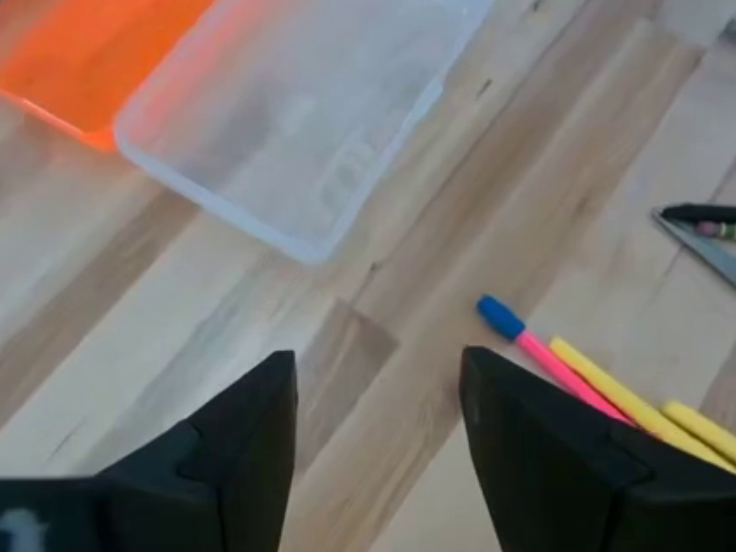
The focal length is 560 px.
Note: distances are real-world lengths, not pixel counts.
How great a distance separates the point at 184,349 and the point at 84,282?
69mm

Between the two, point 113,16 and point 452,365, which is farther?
point 113,16

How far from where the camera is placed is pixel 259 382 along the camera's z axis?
8.8 cm

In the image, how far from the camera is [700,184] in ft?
1.041

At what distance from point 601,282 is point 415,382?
11.0cm

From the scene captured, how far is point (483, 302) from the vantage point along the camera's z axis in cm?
28.3

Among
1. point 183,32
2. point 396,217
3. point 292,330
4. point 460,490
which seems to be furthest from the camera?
point 183,32

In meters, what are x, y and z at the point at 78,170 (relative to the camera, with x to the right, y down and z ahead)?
(-0.167, -0.061, 0.314)

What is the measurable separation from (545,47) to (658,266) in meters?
0.150

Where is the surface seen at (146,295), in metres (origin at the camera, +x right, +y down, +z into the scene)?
(-0.117, 0.011, 0.289)

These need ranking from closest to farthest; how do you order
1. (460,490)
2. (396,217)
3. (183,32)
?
(460,490) < (396,217) < (183,32)

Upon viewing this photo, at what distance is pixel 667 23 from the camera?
35.8 cm

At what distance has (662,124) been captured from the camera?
331mm

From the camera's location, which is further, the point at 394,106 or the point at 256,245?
the point at 394,106

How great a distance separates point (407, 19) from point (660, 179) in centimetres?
17.7

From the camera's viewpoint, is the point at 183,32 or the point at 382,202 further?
the point at 183,32

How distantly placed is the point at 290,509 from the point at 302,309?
0.095 m

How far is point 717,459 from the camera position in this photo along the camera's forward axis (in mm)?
259

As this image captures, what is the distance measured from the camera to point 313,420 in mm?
268

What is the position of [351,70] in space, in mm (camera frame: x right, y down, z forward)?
(-10, -124, 339)

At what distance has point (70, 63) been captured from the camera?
13.27 inches

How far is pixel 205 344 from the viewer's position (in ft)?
0.918

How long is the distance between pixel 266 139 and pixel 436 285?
12.8 cm
